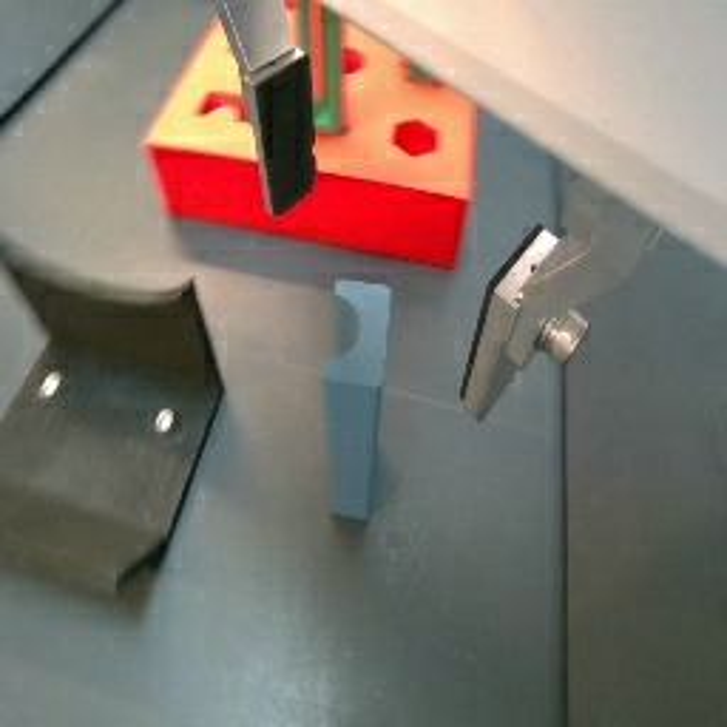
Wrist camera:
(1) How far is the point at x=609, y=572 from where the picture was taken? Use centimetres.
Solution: 21.0 cm
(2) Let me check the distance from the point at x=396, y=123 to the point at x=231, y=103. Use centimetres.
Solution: 12.9 cm
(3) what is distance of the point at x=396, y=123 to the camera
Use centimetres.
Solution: 32.4 cm
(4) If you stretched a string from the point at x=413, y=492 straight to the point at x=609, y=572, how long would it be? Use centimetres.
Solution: 10.0 cm
